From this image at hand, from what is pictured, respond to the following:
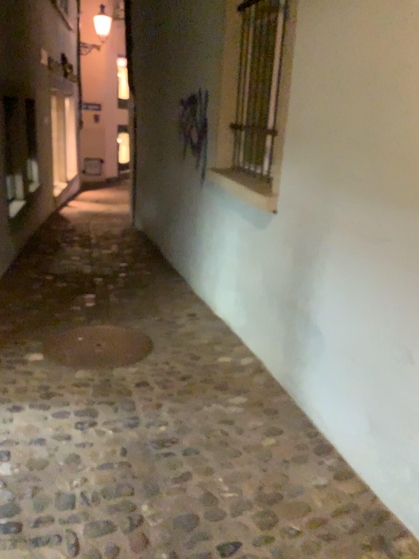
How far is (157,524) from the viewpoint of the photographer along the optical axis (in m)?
1.69

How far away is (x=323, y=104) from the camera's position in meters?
2.16

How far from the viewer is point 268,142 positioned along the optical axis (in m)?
2.92

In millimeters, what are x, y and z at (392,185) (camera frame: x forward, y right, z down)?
(1682, 655, -312)

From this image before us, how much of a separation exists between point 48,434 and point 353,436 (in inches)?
52.7

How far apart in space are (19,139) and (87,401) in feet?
10.8

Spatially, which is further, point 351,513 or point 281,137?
point 281,137

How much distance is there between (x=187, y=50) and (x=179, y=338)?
2.85m

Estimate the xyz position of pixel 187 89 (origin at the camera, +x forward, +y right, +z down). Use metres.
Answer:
(4.58, -0.20, -1.78)

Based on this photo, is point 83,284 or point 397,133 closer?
point 397,133

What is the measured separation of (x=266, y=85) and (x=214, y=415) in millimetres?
2191

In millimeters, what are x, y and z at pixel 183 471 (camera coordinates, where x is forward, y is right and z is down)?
(1954, -105, 818)

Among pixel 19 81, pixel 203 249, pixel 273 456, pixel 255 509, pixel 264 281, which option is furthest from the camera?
pixel 19 81

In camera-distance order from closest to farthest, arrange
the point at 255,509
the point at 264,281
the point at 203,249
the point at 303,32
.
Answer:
1. the point at 255,509
2. the point at 303,32
3. the point at 264,281
4. the point at 203,249

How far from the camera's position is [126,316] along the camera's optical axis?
3650mm

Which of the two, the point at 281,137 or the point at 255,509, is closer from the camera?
the point at 255,509

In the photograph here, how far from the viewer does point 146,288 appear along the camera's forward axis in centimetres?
434

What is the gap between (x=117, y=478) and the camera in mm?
1897

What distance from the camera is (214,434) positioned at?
2.20 m

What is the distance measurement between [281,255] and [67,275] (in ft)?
8.49

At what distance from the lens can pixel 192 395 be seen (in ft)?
8.35

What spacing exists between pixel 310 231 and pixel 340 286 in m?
0.39

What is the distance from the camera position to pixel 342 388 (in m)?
2.06
